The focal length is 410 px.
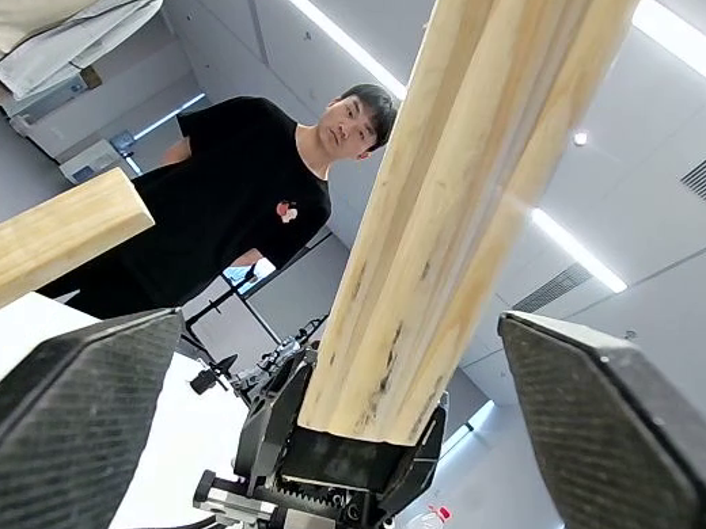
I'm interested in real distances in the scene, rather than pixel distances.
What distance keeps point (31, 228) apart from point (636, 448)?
282mm

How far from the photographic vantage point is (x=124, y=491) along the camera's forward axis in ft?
0.265

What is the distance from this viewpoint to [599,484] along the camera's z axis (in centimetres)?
5.9

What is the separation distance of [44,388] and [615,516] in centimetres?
8.3

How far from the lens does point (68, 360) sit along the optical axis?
0.061 meters

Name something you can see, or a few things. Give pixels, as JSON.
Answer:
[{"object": "leg", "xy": [460, 186]}]

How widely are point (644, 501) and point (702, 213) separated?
2404 mm

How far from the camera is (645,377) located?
0.058m

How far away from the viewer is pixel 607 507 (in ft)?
0.186

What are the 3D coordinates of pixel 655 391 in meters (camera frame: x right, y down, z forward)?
(0.042, 0.018, 0.056)

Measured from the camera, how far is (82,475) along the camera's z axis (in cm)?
6.8

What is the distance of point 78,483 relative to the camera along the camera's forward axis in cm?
6.6

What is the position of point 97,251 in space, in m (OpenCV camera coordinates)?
(-0.153, -0.007, 0.247)

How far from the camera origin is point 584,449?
0.063 metres
